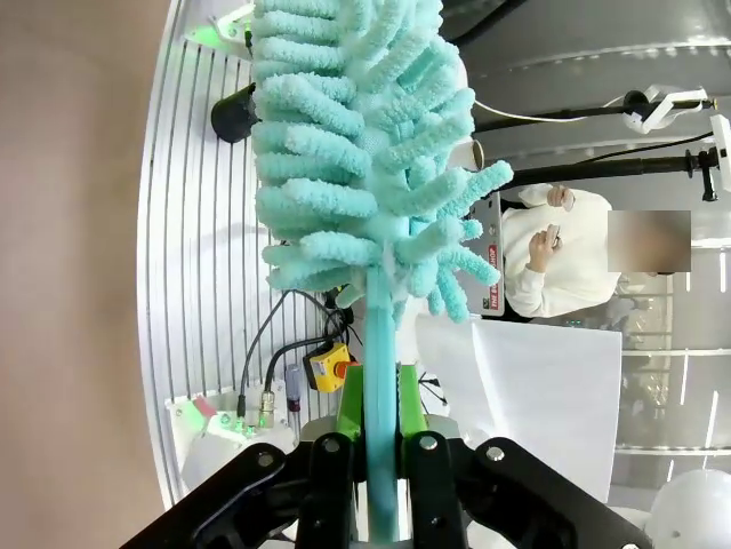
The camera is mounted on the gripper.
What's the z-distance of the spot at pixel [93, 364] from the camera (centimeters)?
34.9 centimeters
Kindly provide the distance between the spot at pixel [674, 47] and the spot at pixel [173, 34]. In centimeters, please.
263.9 centimeters
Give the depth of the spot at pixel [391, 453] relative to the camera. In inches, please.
4.3 inches
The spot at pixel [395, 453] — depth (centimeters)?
11.1 centimeters
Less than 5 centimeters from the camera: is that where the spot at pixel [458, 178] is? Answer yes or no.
No
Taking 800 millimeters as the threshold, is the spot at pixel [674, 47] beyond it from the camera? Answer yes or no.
Yes
